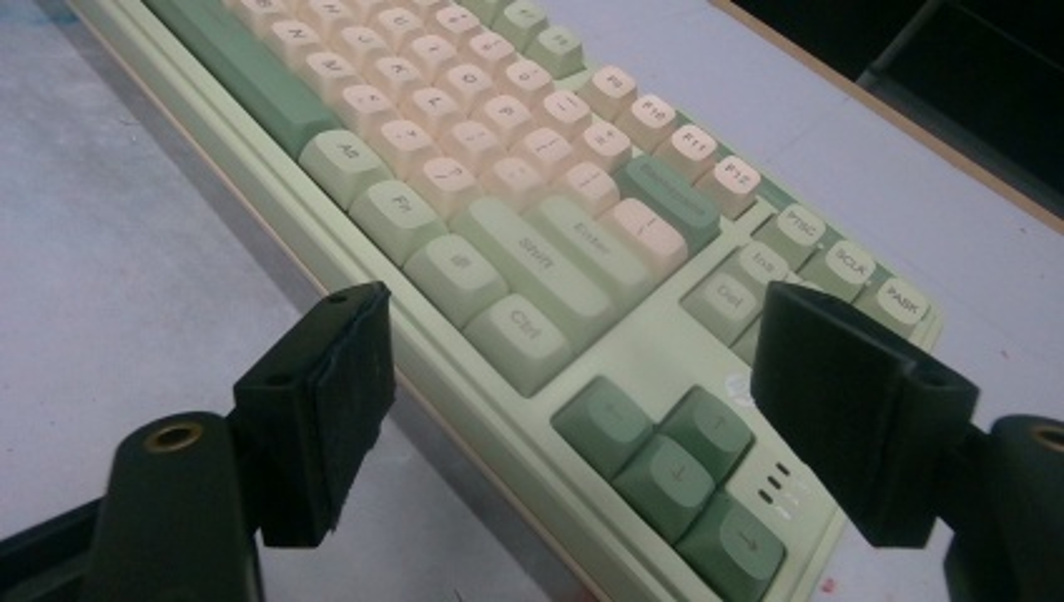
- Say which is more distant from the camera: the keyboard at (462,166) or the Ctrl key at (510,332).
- the keyboard
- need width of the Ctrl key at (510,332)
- about 0.9 in
